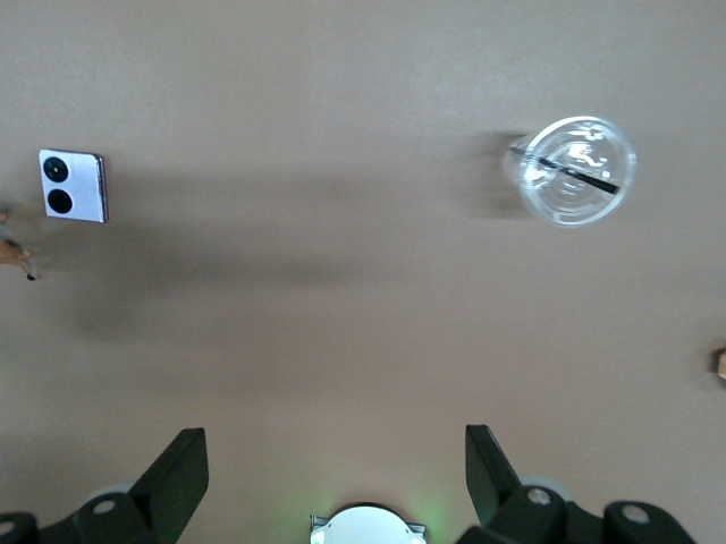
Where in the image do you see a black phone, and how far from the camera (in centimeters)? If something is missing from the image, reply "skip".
skip

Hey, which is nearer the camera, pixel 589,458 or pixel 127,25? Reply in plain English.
Looks like pixel 127,25.

